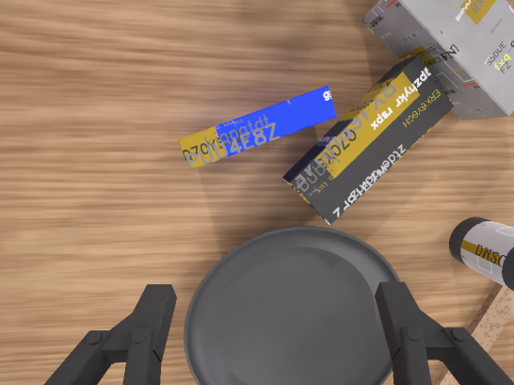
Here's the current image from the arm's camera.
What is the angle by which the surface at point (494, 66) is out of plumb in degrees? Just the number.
90
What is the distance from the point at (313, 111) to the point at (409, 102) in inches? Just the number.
2.9
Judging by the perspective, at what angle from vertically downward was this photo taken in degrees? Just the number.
10
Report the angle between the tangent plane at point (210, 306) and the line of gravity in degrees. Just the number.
65
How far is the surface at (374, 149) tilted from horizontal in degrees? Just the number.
0
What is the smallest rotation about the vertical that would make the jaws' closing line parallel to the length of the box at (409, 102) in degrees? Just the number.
44
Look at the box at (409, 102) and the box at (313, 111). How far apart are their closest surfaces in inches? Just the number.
0.5
